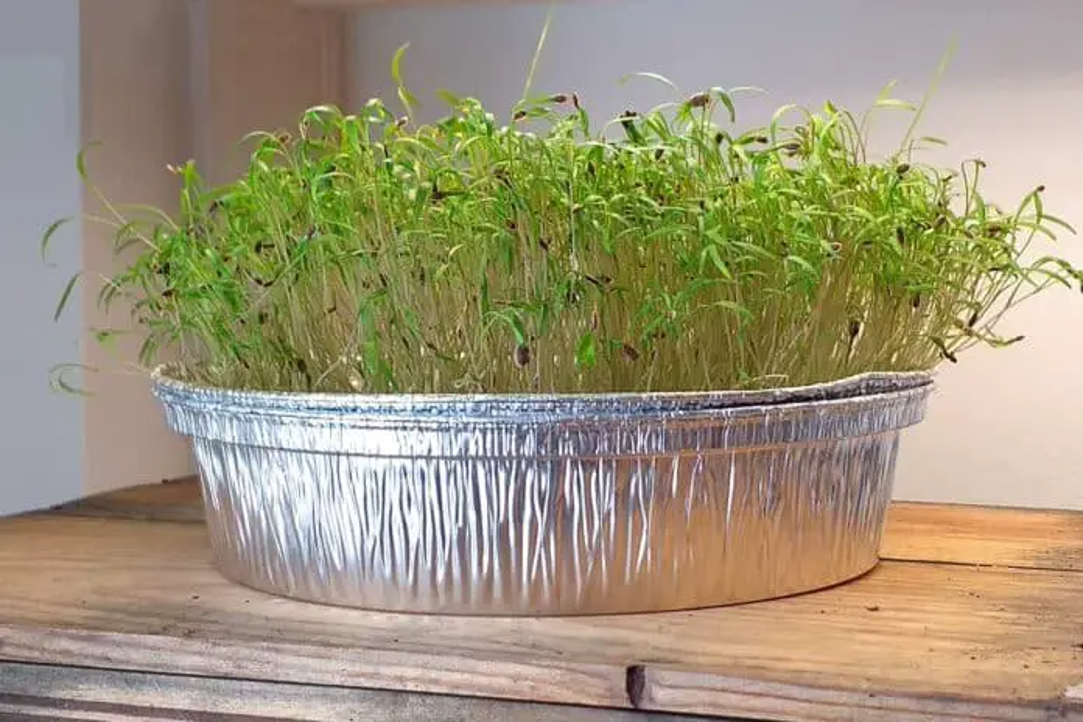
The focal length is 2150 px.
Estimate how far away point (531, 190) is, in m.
0.629
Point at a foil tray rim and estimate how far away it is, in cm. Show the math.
Pixel: (537, 402)
Opposite edges: (157, 396), (929, 389)
Span in the image = sqrt((929 - 157)^2 + (396 - 389)^2) = 772 px
Actual span ≈ 21.7 cm
Distance = focal length * actual span / span in the image = 2150 * 21.7 / 772 = 60.4 cm
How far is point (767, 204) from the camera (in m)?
0.657
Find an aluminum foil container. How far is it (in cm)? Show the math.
Pixel: (546, 494)
Opposite edges: (204, 500), (889, 487)
Span in the image = sqrt((889 - 204)^2 + (500 - 487)^2) = 685 px
Actual span ≈ 19.8 cm
Distance = focal length * actual span / span in the image = 2150 * 19.8 / 685 = 62.1 cm
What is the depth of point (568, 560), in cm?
61.7
